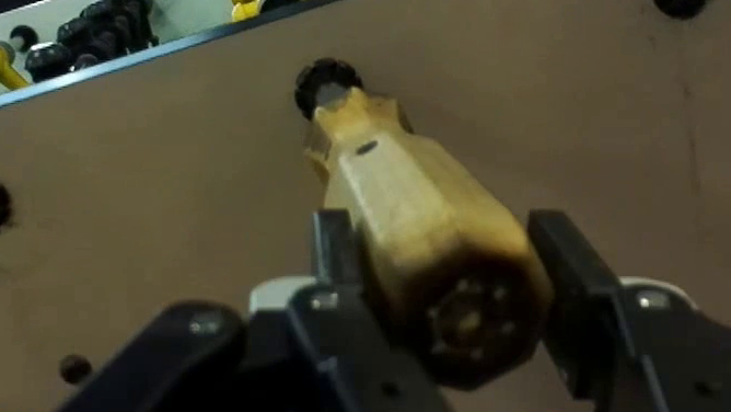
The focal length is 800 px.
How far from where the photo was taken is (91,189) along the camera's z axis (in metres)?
0.31

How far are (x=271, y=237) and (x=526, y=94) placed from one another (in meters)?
0.12

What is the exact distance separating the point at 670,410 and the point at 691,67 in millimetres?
272

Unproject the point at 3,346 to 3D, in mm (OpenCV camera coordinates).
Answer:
(-152, 59, 328)

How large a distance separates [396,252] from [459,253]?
0.01 metres

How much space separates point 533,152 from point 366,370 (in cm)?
25.1

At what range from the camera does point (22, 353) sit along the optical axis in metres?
0.33

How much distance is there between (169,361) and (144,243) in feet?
0.74

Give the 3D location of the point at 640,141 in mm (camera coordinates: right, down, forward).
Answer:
(114, -27, 346)

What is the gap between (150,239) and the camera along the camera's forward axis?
323 millimetres

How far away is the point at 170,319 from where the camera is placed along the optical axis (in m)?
0.12

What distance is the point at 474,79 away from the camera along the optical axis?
32.4cm

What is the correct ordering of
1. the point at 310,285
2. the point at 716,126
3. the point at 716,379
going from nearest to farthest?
the point at 716,379 → the point at 310,285 → the point at 716,126

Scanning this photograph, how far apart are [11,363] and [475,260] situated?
0.856ft

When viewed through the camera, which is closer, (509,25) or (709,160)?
(509,25)

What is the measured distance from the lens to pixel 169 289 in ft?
1.09

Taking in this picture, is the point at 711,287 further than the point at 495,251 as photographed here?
Yes

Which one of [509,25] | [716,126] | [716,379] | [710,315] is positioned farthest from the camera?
[710,315]

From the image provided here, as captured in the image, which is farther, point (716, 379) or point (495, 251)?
point (495, 251)

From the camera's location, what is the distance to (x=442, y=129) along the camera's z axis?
1.079 feet

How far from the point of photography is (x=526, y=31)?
32.1 cm

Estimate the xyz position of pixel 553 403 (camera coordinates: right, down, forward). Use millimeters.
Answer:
(85, 90, 383)

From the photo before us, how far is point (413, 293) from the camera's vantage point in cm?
13.8
